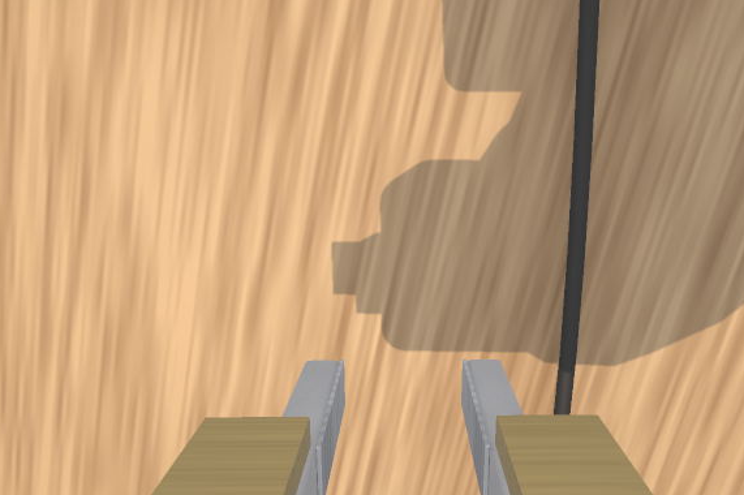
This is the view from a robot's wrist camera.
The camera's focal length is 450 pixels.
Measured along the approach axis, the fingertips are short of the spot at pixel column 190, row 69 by 6.3 centimeters.
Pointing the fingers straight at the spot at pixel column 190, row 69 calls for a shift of 7.7 centimeters left and 8.8 centimeters up.
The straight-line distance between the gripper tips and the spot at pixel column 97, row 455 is 16.7 centimeters.
